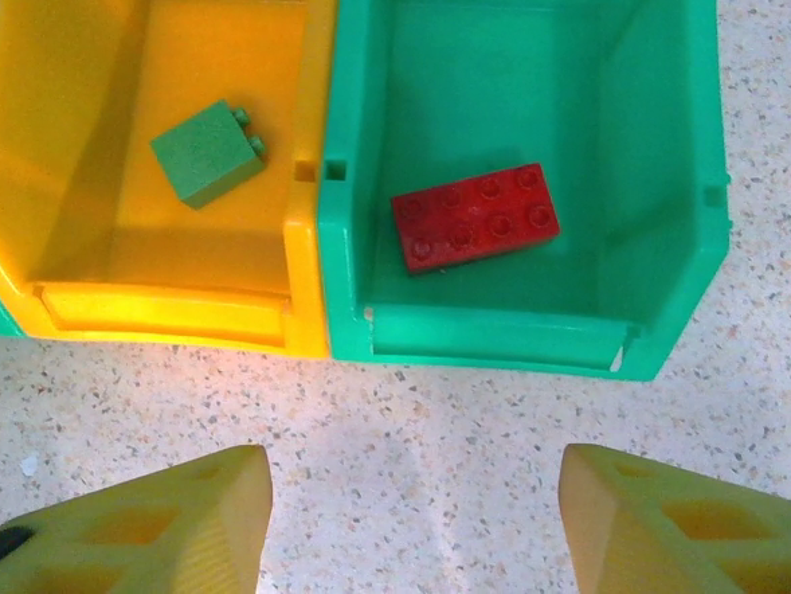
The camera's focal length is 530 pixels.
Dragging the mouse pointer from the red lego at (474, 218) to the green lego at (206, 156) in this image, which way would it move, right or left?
left
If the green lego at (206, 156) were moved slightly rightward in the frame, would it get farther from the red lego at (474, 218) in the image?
no
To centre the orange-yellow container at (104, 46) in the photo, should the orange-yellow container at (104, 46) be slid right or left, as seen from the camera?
right
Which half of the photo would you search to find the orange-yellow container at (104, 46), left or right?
left
